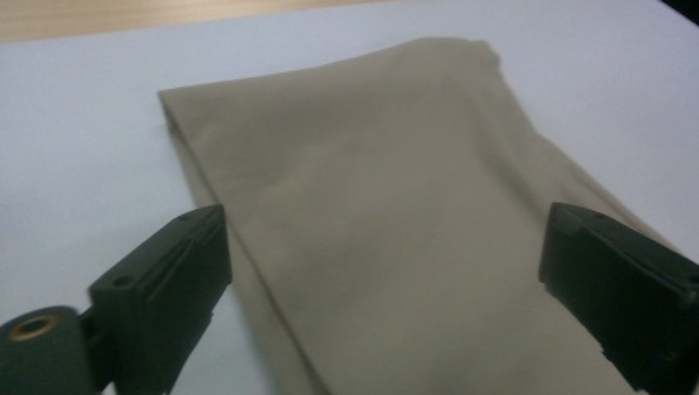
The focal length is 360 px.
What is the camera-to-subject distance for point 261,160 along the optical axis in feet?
0.541

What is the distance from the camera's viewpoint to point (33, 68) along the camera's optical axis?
18.5 centimetres

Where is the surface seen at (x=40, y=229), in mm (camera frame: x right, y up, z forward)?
(-123, -13, 141)

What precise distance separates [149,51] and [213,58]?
3.6 cm

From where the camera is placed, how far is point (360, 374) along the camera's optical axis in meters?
0.121

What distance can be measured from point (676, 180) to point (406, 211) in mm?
197

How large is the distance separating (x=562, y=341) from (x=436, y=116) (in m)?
0.118

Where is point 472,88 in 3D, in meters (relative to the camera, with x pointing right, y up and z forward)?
(0.068, 0.061, 0.198)

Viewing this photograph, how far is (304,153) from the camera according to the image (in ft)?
0.559

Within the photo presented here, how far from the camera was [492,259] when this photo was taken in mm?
156

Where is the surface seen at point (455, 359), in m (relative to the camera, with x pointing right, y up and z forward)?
(0.039, -0.059, 0.130)

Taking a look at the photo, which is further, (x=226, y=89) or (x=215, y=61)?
(x=215, y=61)

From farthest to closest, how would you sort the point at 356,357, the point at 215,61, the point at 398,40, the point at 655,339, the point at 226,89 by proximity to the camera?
1. the point at 398,40
2. the point at 215,61
3. the point at 226,89
4. the point at 356,357
5. the point at 655,339

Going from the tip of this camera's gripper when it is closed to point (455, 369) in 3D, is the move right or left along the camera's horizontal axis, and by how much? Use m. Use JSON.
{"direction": "right", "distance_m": 0.028}

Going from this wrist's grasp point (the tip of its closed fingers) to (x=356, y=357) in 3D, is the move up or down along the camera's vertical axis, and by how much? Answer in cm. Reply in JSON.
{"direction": "down", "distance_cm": 4.9}

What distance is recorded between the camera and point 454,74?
20.2 cm

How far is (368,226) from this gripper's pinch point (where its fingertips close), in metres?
0.044

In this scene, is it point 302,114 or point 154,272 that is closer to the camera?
point 154,272

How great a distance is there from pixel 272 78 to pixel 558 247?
0.489 ft

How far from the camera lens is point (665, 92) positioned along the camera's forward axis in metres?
0.287

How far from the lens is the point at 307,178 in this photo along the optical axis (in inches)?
6.49

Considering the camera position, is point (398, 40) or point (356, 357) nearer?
point (356, 357)

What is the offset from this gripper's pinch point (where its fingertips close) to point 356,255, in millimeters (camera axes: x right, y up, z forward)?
(-7, -17, 35)

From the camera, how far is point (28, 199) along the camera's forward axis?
14.7cm

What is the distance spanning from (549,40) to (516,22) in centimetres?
3.2

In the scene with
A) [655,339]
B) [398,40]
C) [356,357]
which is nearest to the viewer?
[655,339]

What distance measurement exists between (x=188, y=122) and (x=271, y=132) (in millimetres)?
37
